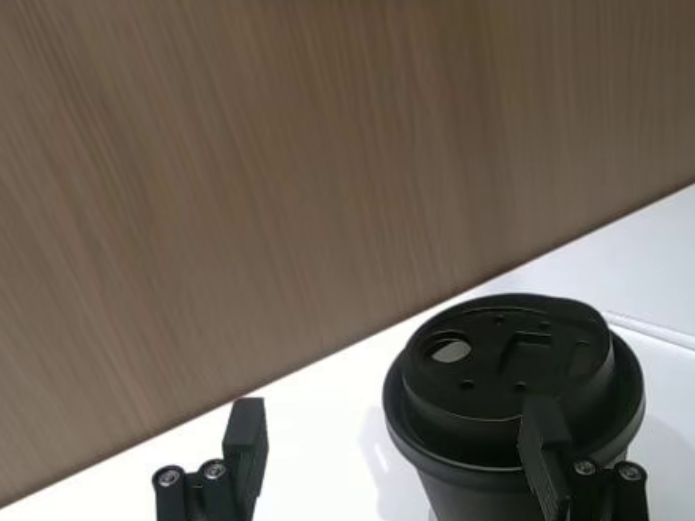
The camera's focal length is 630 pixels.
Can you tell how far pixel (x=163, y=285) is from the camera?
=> 0.363 m
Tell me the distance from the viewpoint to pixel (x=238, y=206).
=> 0.363 m
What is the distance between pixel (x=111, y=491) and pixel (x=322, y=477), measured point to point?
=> 0.138 m
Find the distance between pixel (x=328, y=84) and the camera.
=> 0.361 m
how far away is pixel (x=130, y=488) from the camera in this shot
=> 0.383 m
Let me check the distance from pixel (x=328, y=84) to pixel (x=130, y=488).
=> 0.271 m
